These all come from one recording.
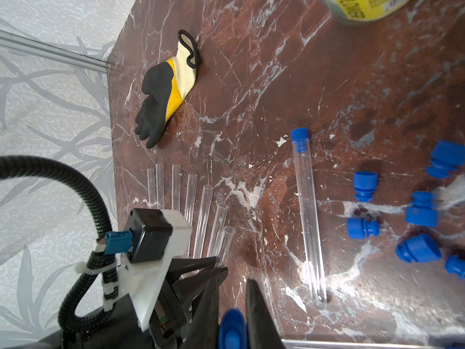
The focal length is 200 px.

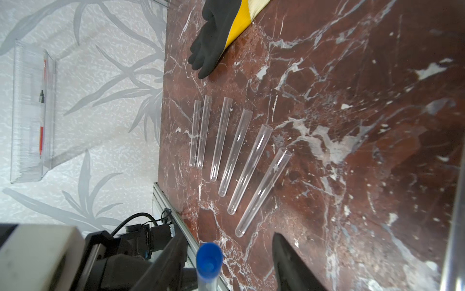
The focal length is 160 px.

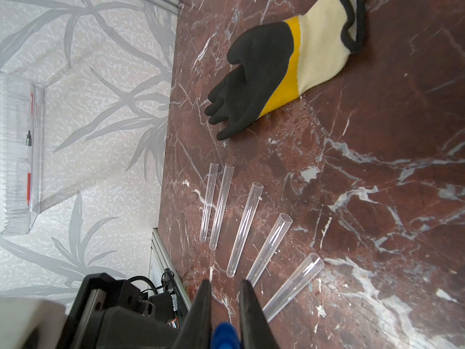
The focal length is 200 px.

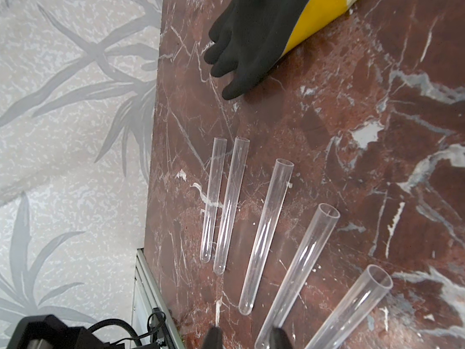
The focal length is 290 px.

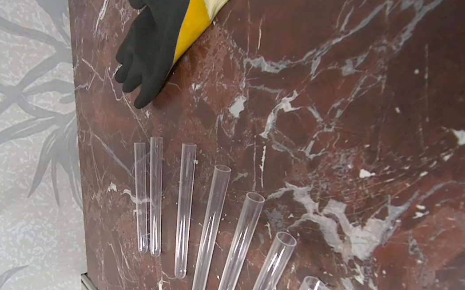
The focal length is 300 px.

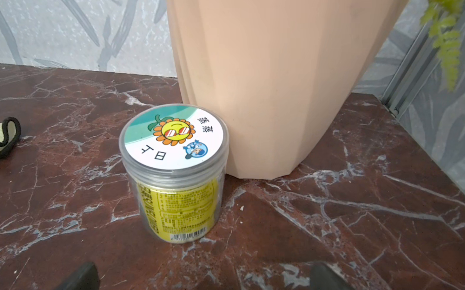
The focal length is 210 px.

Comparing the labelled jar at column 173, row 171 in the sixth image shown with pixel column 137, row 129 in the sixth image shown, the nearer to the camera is the labelled jar at column 173, row 171 in the sixth image shown.
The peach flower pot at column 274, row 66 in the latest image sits 15.2 cm from the camera.
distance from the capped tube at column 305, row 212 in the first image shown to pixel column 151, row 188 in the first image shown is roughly 37.9 cm
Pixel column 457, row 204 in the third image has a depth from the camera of 12.6 cm.
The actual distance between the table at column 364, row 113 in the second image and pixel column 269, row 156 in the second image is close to 10.7 cm.
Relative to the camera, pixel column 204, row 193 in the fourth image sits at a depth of 39.2 cm.
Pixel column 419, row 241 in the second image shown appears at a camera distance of 11.2 cm.
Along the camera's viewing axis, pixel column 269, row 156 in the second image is 21.7 cm out.
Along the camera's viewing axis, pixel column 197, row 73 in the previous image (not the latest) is 31.2 cm out.
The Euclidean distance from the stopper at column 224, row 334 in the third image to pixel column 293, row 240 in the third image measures 15.7 cm.
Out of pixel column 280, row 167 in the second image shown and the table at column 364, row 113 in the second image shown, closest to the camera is the table at column 364, row 113 in the second image shown.
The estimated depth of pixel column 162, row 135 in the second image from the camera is 65.4 cm.
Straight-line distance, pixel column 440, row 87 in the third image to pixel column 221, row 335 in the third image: 18.8 cm.
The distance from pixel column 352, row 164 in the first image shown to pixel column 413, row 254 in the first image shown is 7.0 cm.
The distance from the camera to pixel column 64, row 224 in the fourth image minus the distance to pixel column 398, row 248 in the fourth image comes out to 51.5 cm.
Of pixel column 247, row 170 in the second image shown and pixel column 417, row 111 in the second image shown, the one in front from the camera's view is pixel column 417, row 111 in the second image shown.
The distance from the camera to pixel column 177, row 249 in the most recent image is 18.2 cm.
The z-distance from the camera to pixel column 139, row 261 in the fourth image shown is 73.1 cm.
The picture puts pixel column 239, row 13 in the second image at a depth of 24.5 cm.
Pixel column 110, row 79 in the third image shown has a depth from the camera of 57.8 cm.
